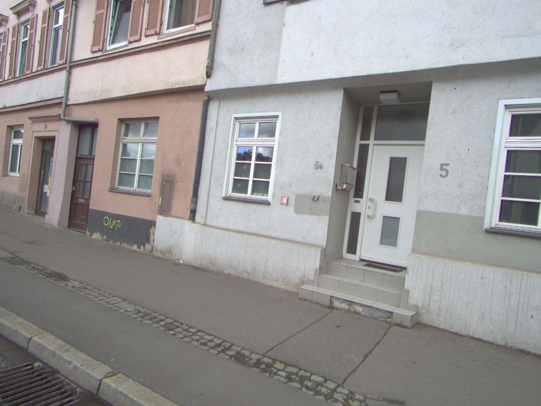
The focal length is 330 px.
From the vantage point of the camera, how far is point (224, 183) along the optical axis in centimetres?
692

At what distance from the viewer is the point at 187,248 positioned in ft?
23.4

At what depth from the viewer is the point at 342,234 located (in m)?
6.18

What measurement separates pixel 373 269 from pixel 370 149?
6.94 feet

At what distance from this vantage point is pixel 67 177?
32.5ft

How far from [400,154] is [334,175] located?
4.40ft

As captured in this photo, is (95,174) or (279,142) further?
(95,174)

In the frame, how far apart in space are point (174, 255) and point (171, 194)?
1.35 m

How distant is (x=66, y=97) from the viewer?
32.5 feet

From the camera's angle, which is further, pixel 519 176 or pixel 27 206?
pixel 27 206

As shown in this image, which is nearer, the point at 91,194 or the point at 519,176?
the point at 519,176

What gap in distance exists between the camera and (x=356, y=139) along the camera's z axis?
631 centimetres

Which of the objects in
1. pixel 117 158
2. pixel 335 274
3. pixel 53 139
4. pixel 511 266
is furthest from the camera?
pixel 53 139

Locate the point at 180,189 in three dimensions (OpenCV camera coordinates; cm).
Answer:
(-200, -28, 744)

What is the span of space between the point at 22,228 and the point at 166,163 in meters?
4.76

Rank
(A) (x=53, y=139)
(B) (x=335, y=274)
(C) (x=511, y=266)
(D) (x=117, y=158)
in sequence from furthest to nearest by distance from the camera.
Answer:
(A) (x=53, y=139)
(D) (x=117, y=158)
(B) (x=335, y=274)
(C) (x=511, y=266)

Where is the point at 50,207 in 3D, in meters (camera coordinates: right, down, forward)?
(-6.64, 0.12, 10.13)

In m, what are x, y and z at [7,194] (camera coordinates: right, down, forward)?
(-9.47, -0.30, 12.12)

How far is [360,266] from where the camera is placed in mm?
5956

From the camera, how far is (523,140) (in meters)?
4.34

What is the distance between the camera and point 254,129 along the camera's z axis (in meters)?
6.95

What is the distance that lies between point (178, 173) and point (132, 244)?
7.09ft

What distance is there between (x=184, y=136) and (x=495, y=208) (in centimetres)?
596
